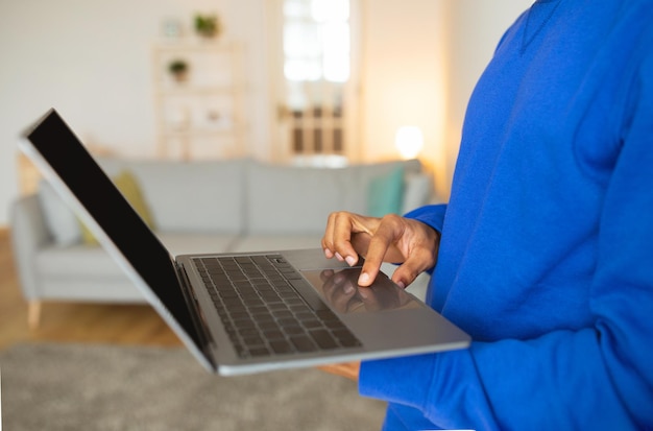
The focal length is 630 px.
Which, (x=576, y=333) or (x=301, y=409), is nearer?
(x=576, y=333)

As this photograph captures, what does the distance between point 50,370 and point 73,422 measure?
20.0 inches

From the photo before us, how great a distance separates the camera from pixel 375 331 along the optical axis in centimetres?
58

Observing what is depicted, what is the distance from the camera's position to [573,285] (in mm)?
596

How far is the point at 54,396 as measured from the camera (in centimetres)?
254

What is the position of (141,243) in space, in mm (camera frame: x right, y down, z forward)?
(-207, 31, 706)

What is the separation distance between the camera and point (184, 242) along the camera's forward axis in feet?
11.0

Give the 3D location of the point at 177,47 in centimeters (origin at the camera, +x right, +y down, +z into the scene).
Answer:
(-134, -152, 571)

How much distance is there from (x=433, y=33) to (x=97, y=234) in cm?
557

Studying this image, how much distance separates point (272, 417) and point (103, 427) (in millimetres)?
610

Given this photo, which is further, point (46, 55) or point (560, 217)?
point (46, 55)

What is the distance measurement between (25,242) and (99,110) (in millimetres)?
2877

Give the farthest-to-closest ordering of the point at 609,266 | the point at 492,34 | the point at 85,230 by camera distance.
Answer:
1. the point at 85,230
2. the point at 492,34
3. the point at 609,266

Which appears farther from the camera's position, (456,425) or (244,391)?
(244,391)

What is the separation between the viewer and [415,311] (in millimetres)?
626

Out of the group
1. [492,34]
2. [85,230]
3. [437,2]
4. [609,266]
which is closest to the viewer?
[609,266]

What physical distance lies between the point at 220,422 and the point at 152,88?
168 inches

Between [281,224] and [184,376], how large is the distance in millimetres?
1144

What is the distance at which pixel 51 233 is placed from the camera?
3.48m

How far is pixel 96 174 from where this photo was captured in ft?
2.38

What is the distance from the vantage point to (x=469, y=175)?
0.71 metres

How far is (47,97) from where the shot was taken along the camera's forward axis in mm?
5836

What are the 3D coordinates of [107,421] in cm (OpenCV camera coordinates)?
(-81, 76, 233)
